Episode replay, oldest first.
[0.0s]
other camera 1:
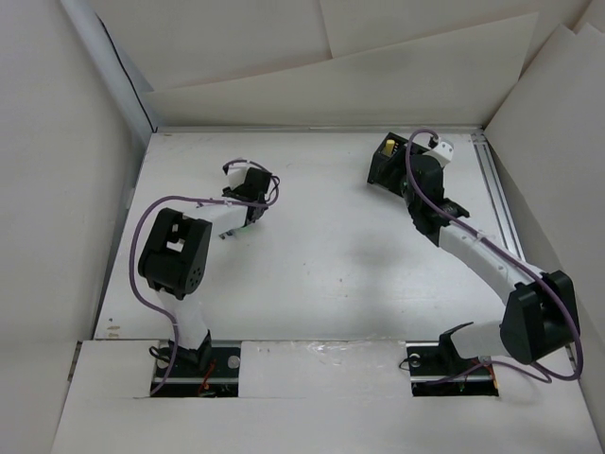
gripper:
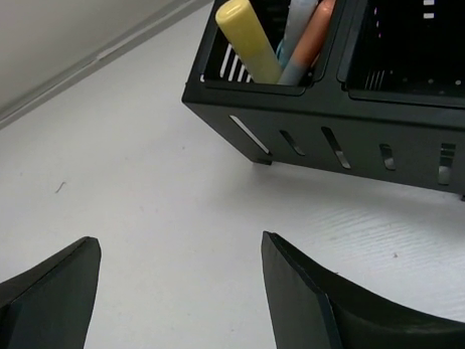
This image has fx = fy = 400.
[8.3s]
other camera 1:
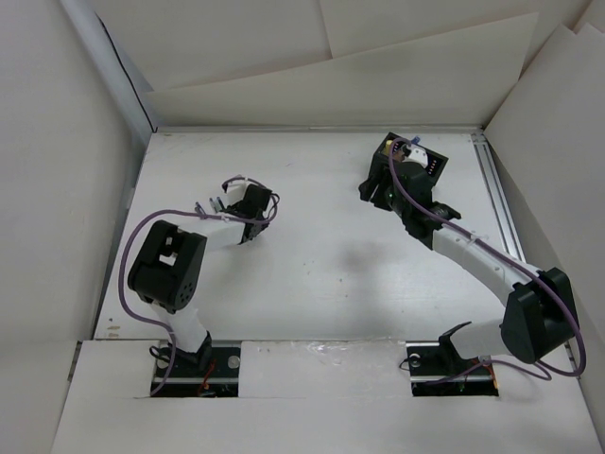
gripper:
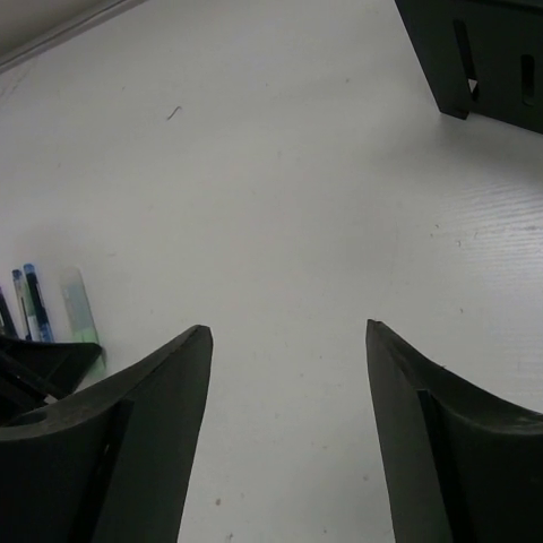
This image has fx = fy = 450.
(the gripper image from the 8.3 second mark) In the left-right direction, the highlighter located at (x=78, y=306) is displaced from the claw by 0.226 meters to the left.
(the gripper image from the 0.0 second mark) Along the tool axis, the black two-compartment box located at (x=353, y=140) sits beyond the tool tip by 0.092 meters.
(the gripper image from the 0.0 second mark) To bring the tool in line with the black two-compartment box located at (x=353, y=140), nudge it right.
